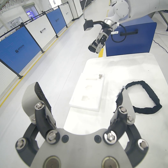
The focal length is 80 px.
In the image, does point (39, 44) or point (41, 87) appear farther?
point (39, 44)

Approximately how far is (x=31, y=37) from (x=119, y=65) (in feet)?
11.466

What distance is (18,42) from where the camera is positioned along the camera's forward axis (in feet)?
7.701

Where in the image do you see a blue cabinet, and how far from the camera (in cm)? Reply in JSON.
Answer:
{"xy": [128, 39], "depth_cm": 67.4}

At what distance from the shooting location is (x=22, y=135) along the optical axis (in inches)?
45.12

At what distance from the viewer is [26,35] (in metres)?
2.558

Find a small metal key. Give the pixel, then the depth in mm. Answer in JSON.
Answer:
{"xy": [101, 76], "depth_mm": 592}

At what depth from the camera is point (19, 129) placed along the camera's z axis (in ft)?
4.053

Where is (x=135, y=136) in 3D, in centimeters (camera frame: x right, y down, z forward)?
(4.9, 4.9, 6.9)

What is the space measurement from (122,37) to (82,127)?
0.794 meters

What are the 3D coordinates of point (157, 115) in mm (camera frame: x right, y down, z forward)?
(373, 159, 360)

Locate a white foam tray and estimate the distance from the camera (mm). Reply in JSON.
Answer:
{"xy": [87, 93], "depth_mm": 536}

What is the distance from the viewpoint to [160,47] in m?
1.483

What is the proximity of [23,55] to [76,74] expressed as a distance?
2244mm

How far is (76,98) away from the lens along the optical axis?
529 millimetres

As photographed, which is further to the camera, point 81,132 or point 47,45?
point 47,45

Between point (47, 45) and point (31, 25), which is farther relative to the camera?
point (47, 45)

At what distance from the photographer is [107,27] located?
0.389 m

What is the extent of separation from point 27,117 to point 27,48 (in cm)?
248.2

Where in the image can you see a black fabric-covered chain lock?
(146, 97)

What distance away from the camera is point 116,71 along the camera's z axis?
628 millimetres
